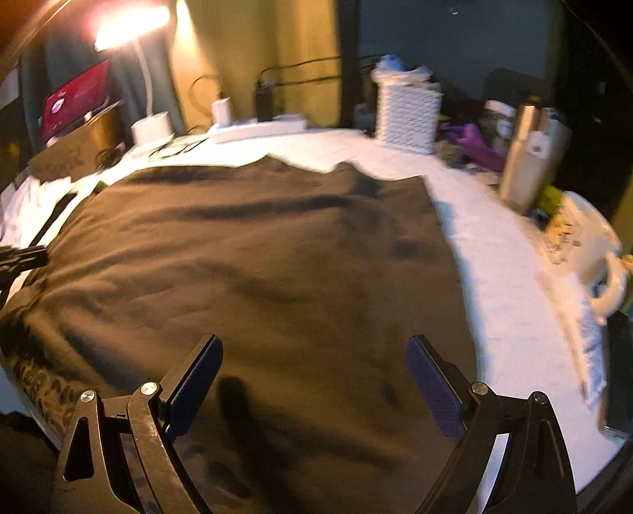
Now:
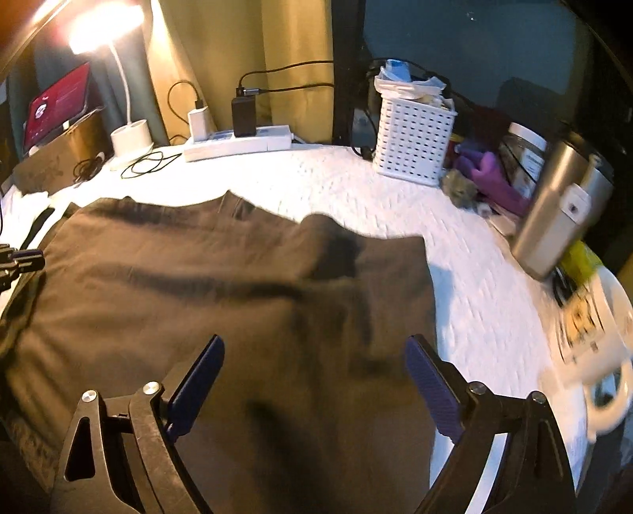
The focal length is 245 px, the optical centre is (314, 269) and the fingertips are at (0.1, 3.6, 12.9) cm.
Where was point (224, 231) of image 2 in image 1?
[267, 181]
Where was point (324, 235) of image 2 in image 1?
[354, 175]
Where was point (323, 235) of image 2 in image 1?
[353, 175]
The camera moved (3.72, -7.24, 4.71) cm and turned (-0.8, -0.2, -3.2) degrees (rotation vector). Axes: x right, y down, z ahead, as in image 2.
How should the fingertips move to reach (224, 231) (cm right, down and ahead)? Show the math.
Same point in image 1: (267, 181)
Lens distortion: too large to triangulate
Depth: about 21.0 cm
Right of the camera: about -8.2 cm
Down from the camera: about -3.5 cm
From the fingertips = (right, down, depth) - fingertips = (-8.2, -3.5, 21.0) - (0.1, 3.6, 12.9) = (-8.3, -7.1, 8.1) cm
Between the fingers? no
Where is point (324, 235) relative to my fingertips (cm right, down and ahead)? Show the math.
Same point in image 1: (354, 175)
Lens distortion: too large to triangulate
Depth: about 19.2 cm
Right of the camera = (x - centre x) * depth / focal length = (324 - 314) * 19.2 / 245 = 0.8 cm
Down from the camera = (y - centre y) * depth / focal length = (235 - 269) * 19.2 / 245 = -2.7 cm
From the fingertips = (right, down, depth) - fingertips = (0.8, -2.7, 19.2) - (0.1, 3.6, 12.9) = (0.7, -6.3, 6.3) cm
Between the fingers? no
